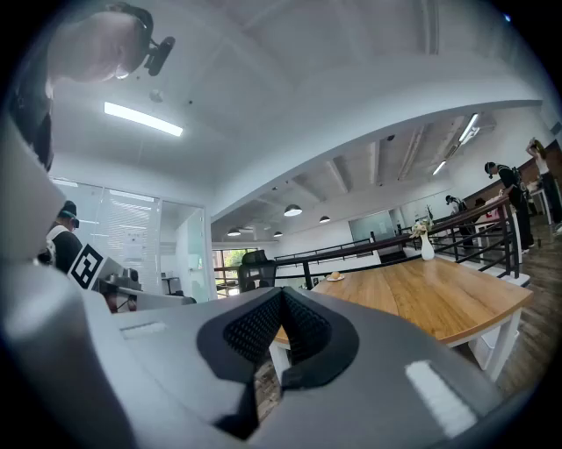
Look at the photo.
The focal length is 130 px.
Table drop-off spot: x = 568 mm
Work out how far the plate near (x=335, y=277) is from the camera's viewpoint. Answer in meters.
1.06 m
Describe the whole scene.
A grey gripper with dark textured fingers points toward a wooden table that holds a white vase of flowers and a small item near its far edge. Behind it are dark railings, an office chair and glass partitions under a white ceiling with lights. People stand on both sides of the room, and a black-and-white square marker is visible on the left.
Compute the depth of the spot at pixel (x=280, y=142) in camera coordinates. Answer in meters.
2.03 m
What is the distance between the camera and the spot at pixel (x=308, y=112)? Answer in meters.
1.78 m
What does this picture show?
A fisheye view past a gripper's jaws shows a wooden table in a bright indoor space with several people around.
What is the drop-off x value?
568 mm
